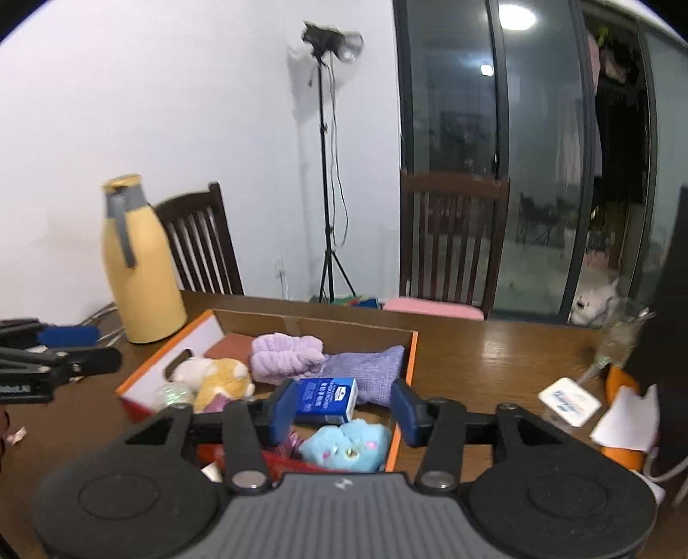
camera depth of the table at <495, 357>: 1.5 feet.
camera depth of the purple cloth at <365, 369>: 1.3 feet.
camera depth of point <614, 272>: 6.3 feet.
